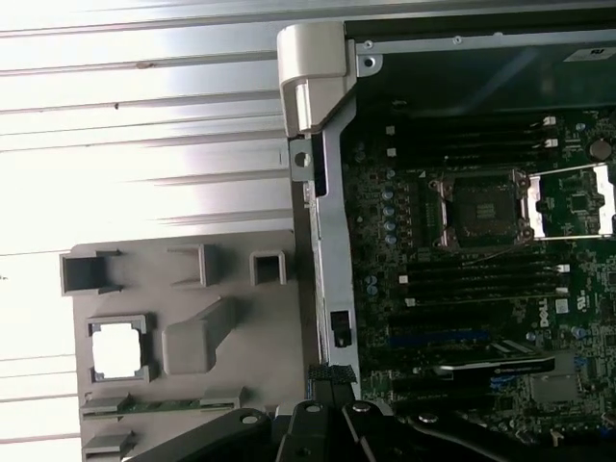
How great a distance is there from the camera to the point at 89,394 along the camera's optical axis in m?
0.363

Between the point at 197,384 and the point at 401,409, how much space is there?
0.195 metres

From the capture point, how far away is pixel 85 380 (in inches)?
14.24

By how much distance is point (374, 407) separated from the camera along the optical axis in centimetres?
11.4

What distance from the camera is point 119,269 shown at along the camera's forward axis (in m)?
0.365

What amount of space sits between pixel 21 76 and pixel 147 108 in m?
0.130

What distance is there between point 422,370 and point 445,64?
0.219m

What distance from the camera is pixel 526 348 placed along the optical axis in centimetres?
30.4

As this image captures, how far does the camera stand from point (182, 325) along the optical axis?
0.231 metres

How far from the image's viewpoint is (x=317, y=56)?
0.208 metres

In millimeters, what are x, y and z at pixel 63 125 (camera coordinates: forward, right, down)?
(374, -243, -109)

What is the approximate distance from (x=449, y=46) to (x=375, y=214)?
170 mm

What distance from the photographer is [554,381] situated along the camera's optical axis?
1.147 feet

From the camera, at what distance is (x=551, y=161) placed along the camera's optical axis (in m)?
0.361

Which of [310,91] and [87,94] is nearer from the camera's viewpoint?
[310,91]

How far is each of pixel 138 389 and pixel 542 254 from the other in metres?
0.406

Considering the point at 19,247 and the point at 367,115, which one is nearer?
the point at 367,115

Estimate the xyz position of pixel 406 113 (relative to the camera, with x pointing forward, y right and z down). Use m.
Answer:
(0.344, 0.090, -0.111)

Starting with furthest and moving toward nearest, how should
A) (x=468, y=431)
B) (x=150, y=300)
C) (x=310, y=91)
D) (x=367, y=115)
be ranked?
(x=150, y=300) > (x=367, y=115) > (x=310, y=91) > (x=468, y=431)

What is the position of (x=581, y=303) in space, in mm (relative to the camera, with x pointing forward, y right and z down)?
(359, 261, 65)

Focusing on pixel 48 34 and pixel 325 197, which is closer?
pixel 325 197

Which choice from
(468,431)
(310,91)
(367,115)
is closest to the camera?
(468,431)

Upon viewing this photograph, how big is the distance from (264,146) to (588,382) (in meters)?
0.384
